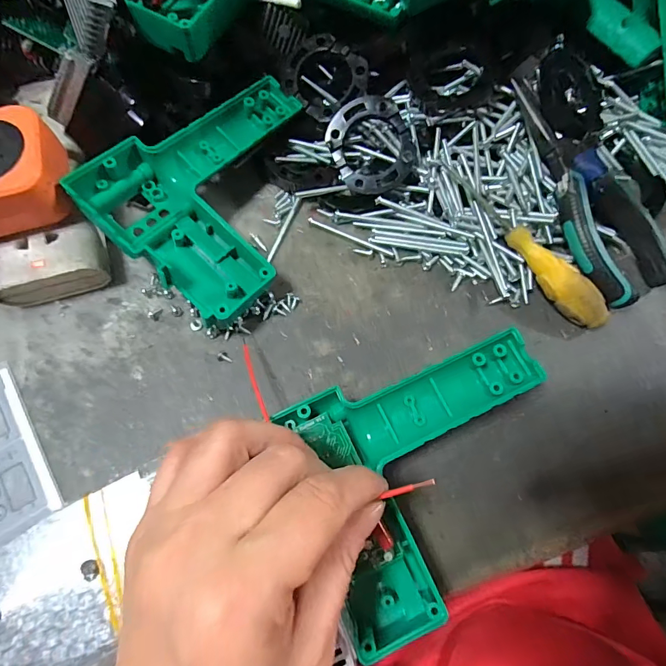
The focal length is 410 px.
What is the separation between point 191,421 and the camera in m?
0.23

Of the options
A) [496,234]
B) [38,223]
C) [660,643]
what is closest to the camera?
[38,223]

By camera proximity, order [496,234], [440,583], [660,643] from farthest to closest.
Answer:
1. [660,643]
2. [496,234]
3. [440,583]

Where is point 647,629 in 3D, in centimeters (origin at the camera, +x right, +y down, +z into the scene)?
(25.6, 24.1, 33.5)

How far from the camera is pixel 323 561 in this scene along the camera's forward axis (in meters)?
0.14

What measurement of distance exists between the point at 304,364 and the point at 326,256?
7.6 centimetres

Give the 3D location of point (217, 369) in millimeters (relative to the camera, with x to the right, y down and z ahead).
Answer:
(-70, 22, 248)

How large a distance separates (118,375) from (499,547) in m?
0.23

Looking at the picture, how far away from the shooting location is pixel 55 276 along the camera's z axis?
0.784ft

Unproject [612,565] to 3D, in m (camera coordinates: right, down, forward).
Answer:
(0.250, 0.208, 0.369)

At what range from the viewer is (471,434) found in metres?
0.24

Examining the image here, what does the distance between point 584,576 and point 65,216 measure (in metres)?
0.47

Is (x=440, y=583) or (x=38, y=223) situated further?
(x=38, y=223)

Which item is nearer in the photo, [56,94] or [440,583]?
[440,583]

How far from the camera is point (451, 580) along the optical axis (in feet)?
0.70

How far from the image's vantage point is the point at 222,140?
0.27 m

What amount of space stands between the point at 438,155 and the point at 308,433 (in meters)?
0.20

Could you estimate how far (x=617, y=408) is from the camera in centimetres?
24.5

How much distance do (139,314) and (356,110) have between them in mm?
190

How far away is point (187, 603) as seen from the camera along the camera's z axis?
0.11 metres

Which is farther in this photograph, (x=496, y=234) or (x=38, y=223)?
(x=496, y=234)

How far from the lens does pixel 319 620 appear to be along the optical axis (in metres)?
0.14

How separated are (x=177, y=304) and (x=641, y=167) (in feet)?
1.11
